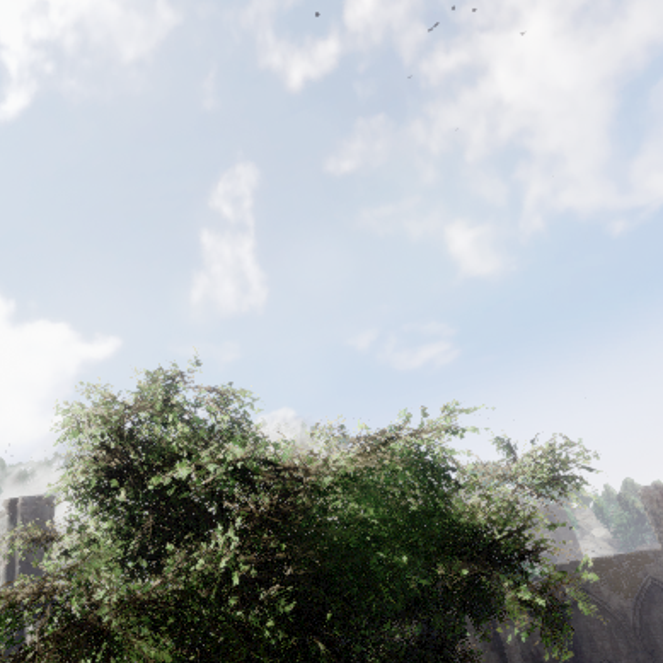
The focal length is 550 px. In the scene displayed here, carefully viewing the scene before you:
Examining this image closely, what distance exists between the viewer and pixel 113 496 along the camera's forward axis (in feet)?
27.4

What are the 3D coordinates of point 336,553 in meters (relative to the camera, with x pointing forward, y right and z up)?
(7.81, -0.03, -2.99)

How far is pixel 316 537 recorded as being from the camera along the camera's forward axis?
292 inches

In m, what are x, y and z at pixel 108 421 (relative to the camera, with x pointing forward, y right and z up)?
(8.42, -3.63, -1.45)

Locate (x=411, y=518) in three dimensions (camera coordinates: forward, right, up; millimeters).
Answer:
(8895, 1104, -2828)

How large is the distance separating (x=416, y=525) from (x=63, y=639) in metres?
4.93

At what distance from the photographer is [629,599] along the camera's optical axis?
37.6m

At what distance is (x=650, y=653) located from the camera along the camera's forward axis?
3647cm

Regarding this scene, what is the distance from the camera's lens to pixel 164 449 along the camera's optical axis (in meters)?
8.54

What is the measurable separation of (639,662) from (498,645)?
8445 millimetres

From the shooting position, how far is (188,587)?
261 inches

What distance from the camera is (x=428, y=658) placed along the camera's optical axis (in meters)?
8.99

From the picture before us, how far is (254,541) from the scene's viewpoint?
706 cm

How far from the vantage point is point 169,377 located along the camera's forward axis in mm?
10802
